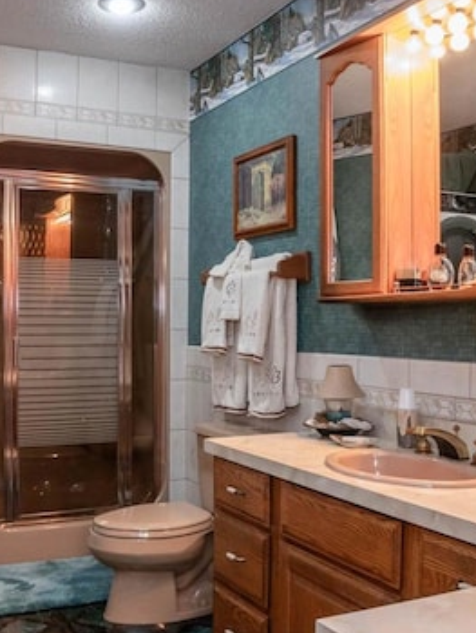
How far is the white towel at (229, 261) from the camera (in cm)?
324.5
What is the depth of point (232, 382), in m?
3.246
